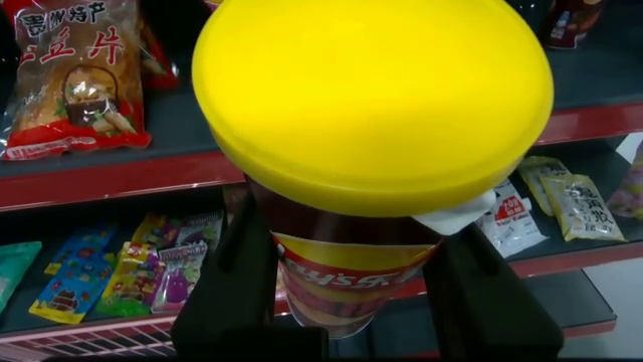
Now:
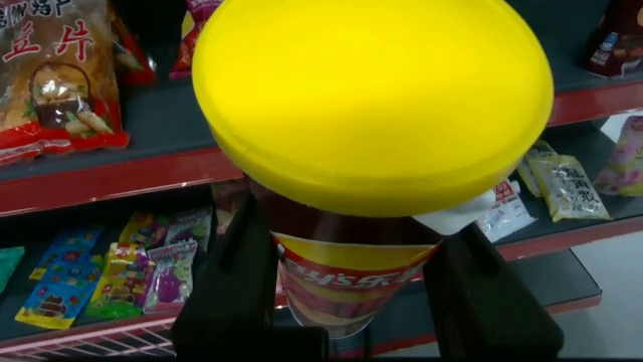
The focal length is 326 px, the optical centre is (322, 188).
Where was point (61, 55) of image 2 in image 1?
[93, 59]
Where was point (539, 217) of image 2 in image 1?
[550, 236]
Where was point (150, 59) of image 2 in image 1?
[173, 65]
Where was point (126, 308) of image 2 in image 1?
[134, 306]
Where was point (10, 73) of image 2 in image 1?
[45, 74]
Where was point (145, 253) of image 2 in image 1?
[156, 254]
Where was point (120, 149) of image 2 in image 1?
[140, 148]
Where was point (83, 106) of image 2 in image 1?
[110, 106]
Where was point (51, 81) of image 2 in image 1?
[82, 83]
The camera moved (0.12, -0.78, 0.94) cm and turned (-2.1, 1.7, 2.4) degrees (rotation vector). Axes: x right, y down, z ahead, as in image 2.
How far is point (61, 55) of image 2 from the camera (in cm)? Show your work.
Same point in image 1: (93, 59)
Lens distortion: small
Without the rotation = (93, 59) rotated by (2.1, -1.7, -2.4) degrees = (69, 52)
Disparity in x = 69 - 61 = 8 px, too small to triangulate
Depth ≈ 36.9 cm
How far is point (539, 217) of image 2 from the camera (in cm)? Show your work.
Same point in image 1: (550, 236)
Lens distortion: small
Without the rotation = (550, 236) rotated by (2.1, -1.7, -2.4) degrees = (536, 214)
Disparity in x = 536 - 539 = -3 px, too small to triangulate
Depth ≈ 77.4 cm
